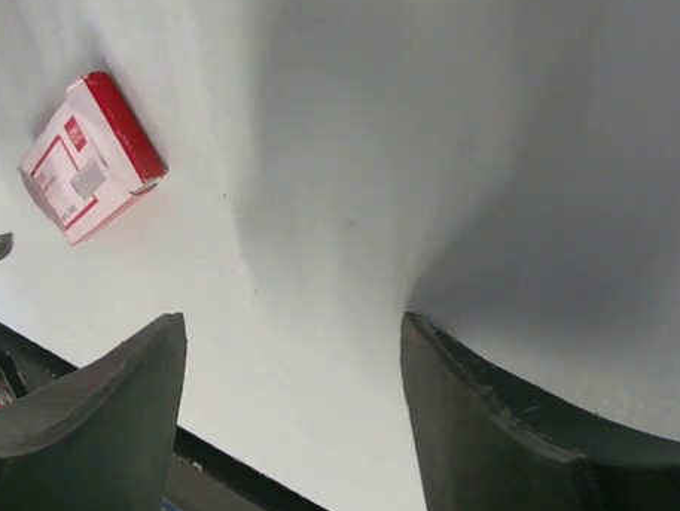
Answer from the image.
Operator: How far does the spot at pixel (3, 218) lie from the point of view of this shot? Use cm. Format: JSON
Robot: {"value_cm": 29.7}
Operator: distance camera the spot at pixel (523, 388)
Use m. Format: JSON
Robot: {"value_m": 0.095}
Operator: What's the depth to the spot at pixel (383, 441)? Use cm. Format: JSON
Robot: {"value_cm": 18.4}
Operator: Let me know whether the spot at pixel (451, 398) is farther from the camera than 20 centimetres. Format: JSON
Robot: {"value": false}
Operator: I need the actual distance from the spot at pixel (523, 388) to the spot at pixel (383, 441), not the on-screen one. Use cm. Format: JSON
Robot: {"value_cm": 9.7}
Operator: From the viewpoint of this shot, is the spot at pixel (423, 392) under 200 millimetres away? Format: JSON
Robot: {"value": true}
